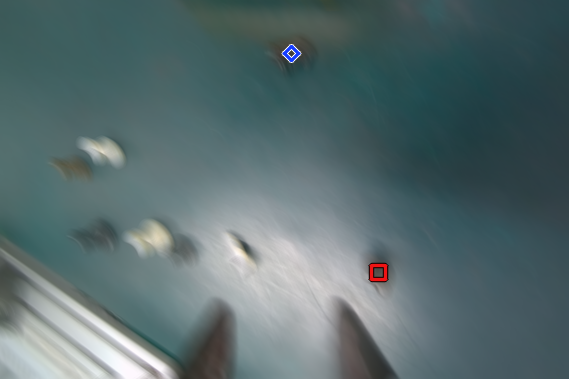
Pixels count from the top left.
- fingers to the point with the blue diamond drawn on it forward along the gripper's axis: 0.183 m
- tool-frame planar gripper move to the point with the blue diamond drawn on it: 0.014 m to the right, 0.067 m up
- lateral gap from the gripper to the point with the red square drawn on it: 0.075 m to the right
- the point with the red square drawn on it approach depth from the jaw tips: 0.081 m
